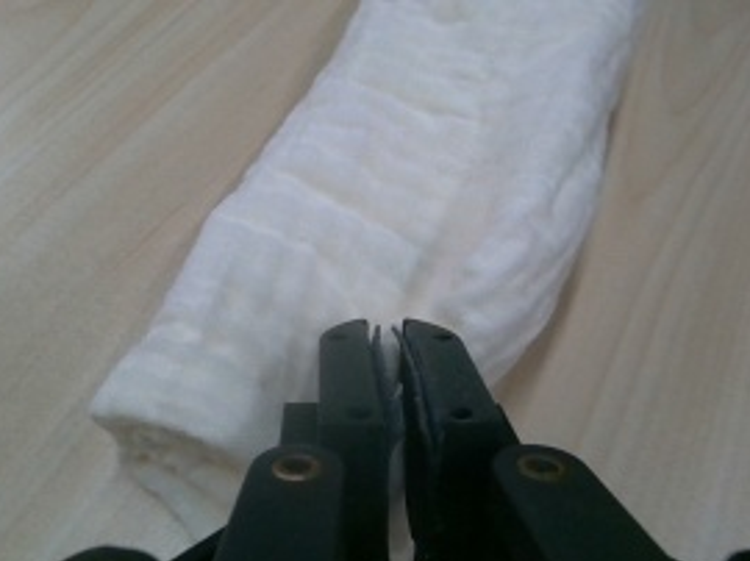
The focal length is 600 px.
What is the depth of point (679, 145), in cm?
16.5
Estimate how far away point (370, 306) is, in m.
0.113
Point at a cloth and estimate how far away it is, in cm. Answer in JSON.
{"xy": [406, 209], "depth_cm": 13.4}
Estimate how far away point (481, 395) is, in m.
0.080
